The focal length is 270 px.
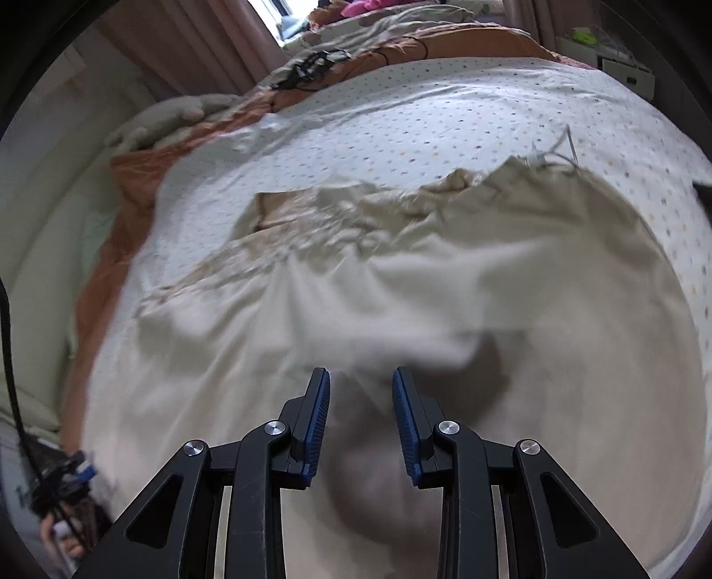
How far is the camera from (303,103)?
50.8 cm

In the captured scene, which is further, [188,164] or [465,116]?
[188,164]

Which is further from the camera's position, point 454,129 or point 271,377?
point 454,129

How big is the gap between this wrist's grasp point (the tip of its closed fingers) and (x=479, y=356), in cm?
7.7

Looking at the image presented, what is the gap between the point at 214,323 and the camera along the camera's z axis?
26.7 centimetres

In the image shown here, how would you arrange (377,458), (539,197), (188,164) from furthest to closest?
(188,164) → (539,197) → (377,458)

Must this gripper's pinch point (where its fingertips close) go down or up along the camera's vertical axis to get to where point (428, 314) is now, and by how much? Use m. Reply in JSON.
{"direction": "up", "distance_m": 0.032}

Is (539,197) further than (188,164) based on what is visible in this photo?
No

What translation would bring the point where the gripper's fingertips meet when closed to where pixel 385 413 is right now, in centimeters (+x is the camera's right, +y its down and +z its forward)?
(1.5, 2.7, 2.7)

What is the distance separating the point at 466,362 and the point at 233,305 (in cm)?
22.5

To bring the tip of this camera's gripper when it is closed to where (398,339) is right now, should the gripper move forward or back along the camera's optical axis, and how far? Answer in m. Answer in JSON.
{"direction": "forward", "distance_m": 0.046}

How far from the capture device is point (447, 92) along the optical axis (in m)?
0.36

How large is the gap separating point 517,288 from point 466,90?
41.6 centimetres

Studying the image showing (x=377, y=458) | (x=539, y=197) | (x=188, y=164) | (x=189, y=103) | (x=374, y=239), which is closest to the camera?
(x=377, y=458)

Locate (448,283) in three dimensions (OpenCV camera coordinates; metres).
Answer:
(0.063, -0.017, 0.187)

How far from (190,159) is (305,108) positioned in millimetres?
384

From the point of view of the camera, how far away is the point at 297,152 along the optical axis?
426 mm

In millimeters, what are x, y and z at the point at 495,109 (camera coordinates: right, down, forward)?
(204, -296, 295)

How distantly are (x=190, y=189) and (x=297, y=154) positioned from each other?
0.38 meters

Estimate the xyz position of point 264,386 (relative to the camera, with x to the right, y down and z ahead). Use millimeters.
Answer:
(-75, 63, 205)

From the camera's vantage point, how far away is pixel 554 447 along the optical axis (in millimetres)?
114

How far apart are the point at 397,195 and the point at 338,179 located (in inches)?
3.22

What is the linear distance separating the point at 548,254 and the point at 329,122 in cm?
47.2

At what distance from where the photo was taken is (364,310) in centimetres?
19.8

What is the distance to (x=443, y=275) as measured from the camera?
0.630ft

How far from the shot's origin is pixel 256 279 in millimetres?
266

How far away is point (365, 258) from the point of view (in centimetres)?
22.7
